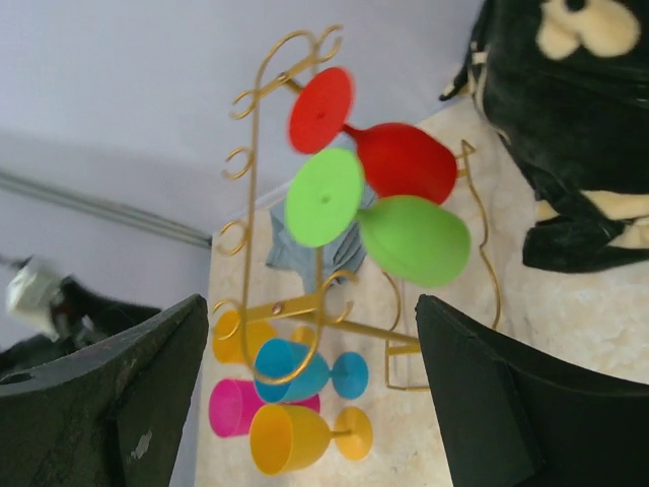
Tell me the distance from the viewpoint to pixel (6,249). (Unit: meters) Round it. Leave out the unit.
0.77

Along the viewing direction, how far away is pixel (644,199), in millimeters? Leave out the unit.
382

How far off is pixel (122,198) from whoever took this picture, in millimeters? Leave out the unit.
917

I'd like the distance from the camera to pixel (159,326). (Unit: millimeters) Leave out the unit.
106

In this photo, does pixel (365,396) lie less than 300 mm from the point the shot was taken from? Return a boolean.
False

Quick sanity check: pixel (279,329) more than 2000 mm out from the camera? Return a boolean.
False

